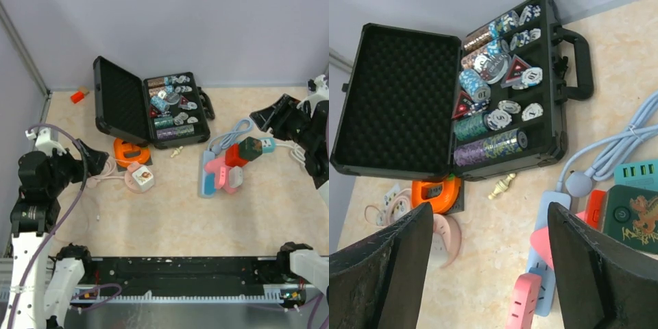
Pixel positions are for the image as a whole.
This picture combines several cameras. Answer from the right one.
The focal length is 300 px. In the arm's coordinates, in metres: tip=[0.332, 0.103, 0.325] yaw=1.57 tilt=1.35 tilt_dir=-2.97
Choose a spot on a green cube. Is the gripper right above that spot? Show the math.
Green cube: at (638, 218)
Going straight down, the gripper lands at: (632, 263)
Offset right in the image ≈ 0.040 m
Offset up in the image ≈ 0.024 m
Image right, in the arm's axes = (cos(yaw), sin(yaw)) = (cos(1.57), sin(1.57)) = (0.001, 1.000)
Image up, in the arm's axes = (-sin(yaw), cos(yaw)) = (-1.000, 0.001)
Move = offset right × image right + offset up × image up = 0.040 × (0.001, 1.000) + 0.024 × (-1.000, 0.001) = (-0.024, 0.040) m
Goal = tip + move = (0.332, 0.103) + (-0.024, 0.040) = (0.308, 0.143) m
Length of the move = √((-0.024)² + 0.040²) = 0.047 m
Lined up (within 0.02 m)? 0.047 ≥ 0.02, so no
